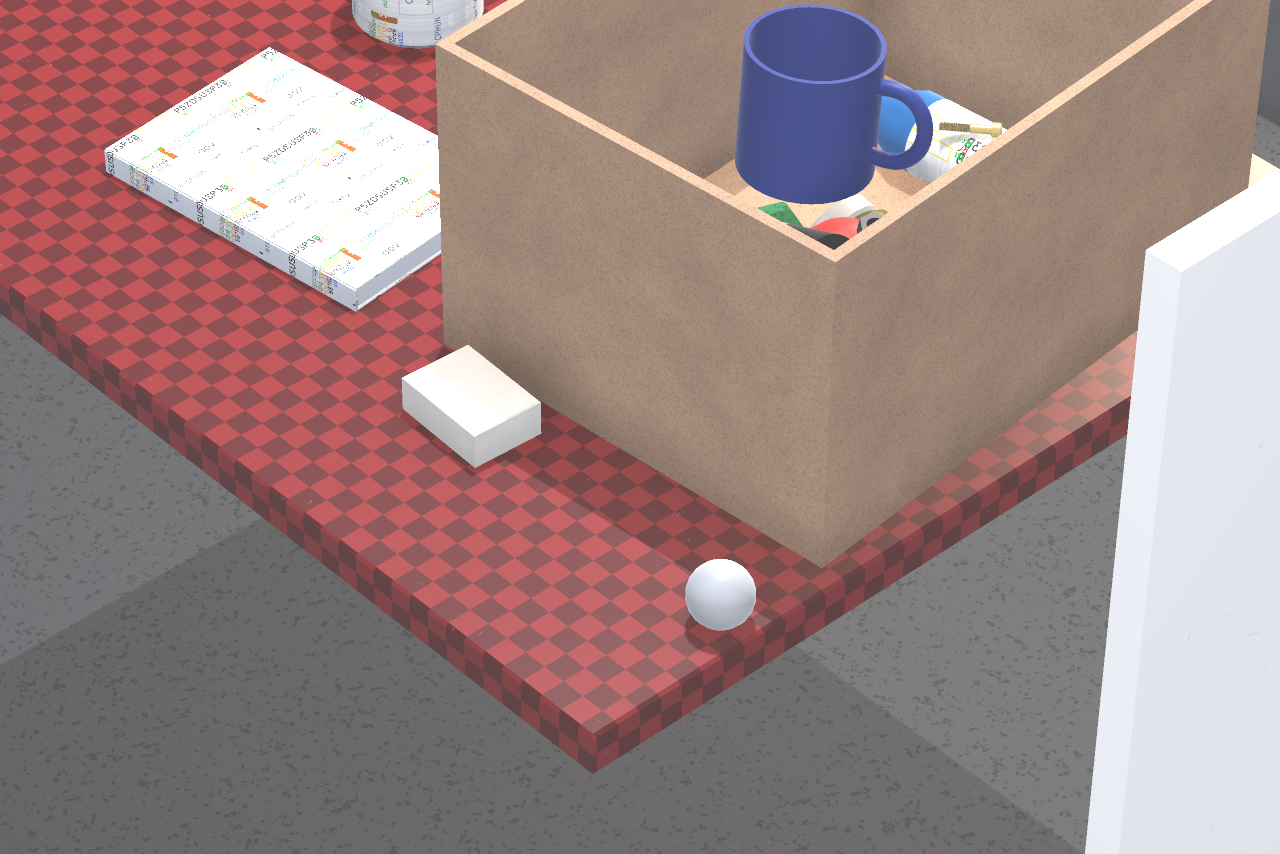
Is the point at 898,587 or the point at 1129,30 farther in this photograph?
the point at 898,587

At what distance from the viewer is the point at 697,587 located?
7.993ft

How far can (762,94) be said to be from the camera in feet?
8.43

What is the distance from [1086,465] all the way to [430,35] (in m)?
0.99

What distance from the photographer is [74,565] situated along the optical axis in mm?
3572

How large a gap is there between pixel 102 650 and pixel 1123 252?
117.4 cm

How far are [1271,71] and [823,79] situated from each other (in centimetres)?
145.5

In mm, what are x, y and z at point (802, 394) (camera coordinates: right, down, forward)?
(90, -18, 2433)

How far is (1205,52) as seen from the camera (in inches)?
101.25

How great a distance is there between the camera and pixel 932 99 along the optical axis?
2.75 metres

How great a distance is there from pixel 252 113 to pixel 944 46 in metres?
0.44

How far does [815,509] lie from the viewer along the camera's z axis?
2476 millimetres

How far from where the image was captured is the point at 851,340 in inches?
94.77

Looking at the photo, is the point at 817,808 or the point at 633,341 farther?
the point at 817,808

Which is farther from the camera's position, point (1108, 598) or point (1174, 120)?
point (1108, 598)

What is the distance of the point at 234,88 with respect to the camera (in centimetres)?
282.3

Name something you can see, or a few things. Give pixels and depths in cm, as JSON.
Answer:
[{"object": "ball", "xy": [720, 594], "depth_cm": 243.1}, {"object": "box", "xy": [471, 406], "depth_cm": 256.7}]

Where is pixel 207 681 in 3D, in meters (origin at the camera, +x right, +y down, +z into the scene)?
(-0.341, 0.201, 3.467)
